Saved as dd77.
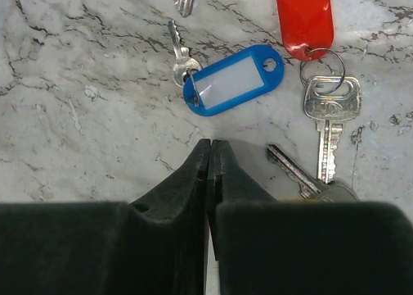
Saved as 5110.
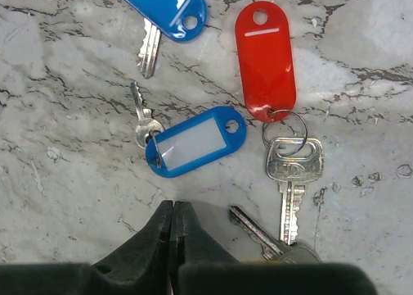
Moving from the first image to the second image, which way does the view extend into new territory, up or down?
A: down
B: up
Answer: B
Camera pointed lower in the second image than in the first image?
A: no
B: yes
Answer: A
